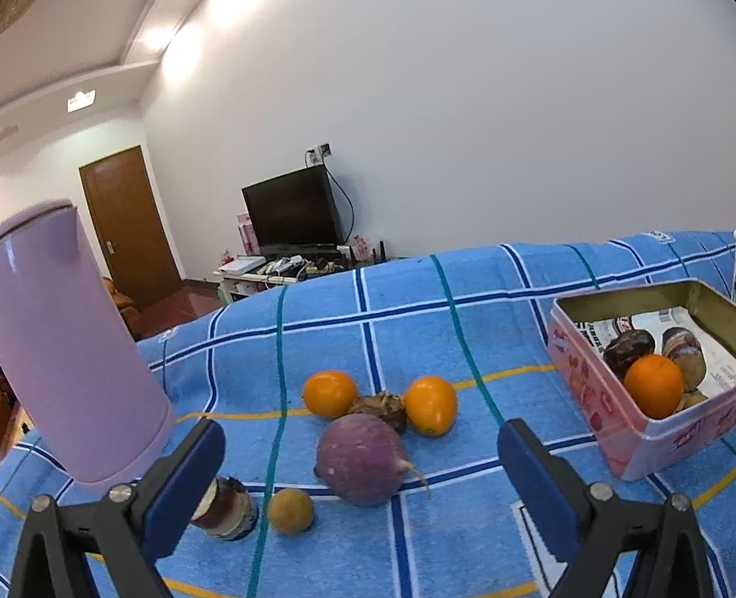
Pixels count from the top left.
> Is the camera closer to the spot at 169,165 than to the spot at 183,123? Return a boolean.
False
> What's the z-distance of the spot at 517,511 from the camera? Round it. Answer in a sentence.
The camera sees the spot at 517,511 at a depth of 13 cm.
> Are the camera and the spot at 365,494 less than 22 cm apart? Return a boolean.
True
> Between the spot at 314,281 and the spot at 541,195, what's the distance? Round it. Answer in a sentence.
Between the spot at 314,281 and the spot at 541,195, the distance is 114 cm.
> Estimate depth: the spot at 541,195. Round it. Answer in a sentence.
The picture puts the spot at 541,195 at a depth of 112 cm.
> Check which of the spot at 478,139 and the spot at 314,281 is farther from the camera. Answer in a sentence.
Looking at the spot at 478,139 and the spot at 314,281, the one further back is the spot at 478,139.
